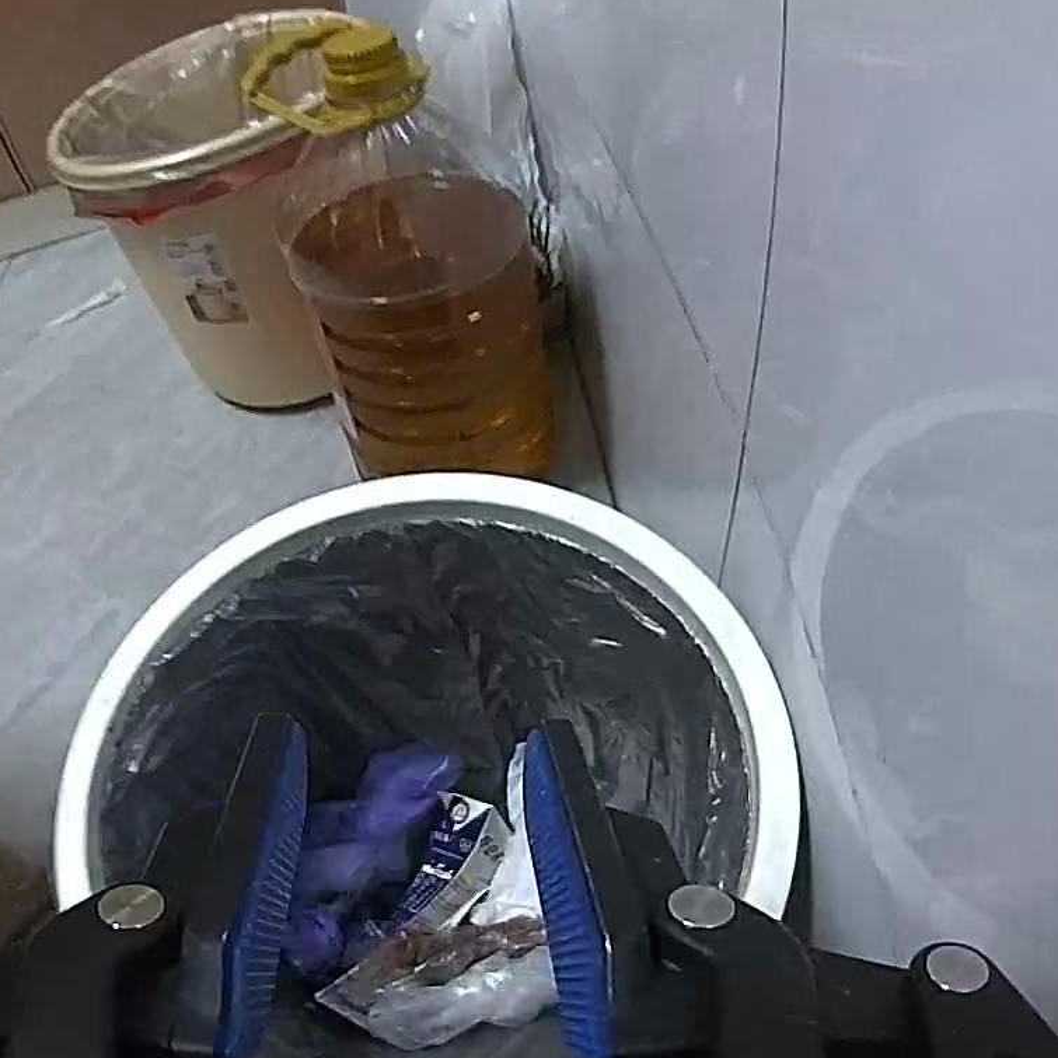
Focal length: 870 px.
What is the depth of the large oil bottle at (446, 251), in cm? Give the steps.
True span ≈ 14.6 cm
Opposite edges: (290, 270), (531, 241)
Apparent span = √((531 - 290)² + (270 - 241)²) = 243 px
Depth = focal length · true span / apparent span = 870 · 14.6 / 243 = 52.3 cm
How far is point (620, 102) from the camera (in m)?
0.344
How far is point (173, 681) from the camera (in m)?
0.317
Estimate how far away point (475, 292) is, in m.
0.482
